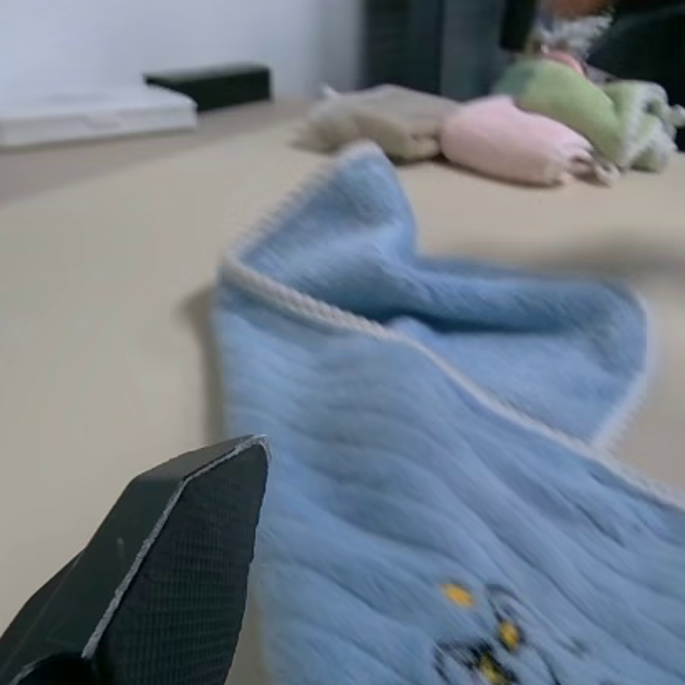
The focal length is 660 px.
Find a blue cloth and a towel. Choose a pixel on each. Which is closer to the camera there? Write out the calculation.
Blue cloth: pixel (498, 617), depth ≈ 16.3 cm
Towel: pixel (513, 145), depth ≈ 56.4 cm
Depths: 16.3 < 56.4
Closer: blue cloth
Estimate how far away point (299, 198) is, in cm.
32.8
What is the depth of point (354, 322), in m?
0.28
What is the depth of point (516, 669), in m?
0.15
